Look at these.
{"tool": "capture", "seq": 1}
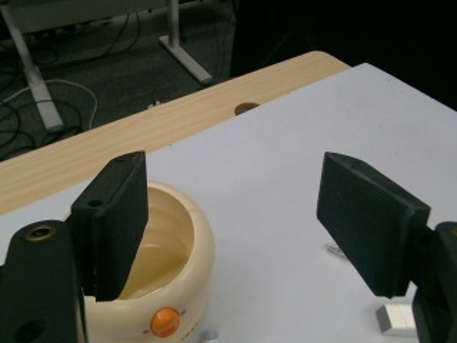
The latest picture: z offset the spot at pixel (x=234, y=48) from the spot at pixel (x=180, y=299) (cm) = 128
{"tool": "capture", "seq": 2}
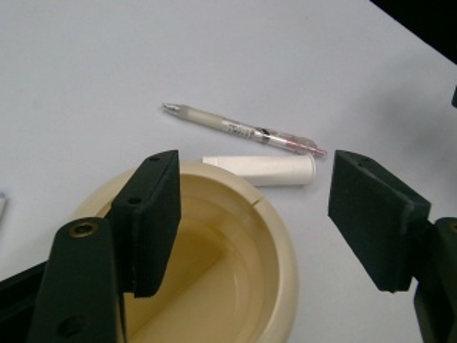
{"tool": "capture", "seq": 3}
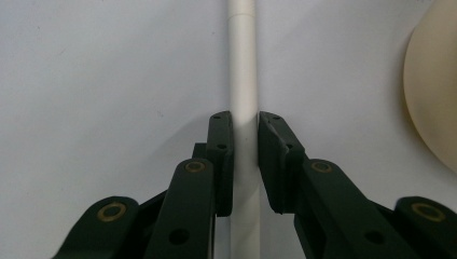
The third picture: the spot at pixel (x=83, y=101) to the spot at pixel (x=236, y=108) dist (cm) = 7
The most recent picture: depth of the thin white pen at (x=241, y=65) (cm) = 9
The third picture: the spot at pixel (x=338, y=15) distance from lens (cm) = 11
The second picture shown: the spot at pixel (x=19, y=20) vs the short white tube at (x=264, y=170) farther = spot at pixel (x=19, y=20)
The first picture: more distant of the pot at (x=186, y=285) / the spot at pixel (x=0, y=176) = spot at pixel (x=0, y=176)
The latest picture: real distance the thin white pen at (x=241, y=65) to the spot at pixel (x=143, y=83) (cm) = 5
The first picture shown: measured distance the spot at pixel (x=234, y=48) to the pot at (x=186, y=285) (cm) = 143
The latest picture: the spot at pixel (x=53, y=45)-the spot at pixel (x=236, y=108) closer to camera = spot at pixel (x=236, y=108)
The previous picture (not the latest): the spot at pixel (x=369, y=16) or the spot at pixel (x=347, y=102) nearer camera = spot at pixel (x=347, y=102)
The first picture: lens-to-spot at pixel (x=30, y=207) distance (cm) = 30
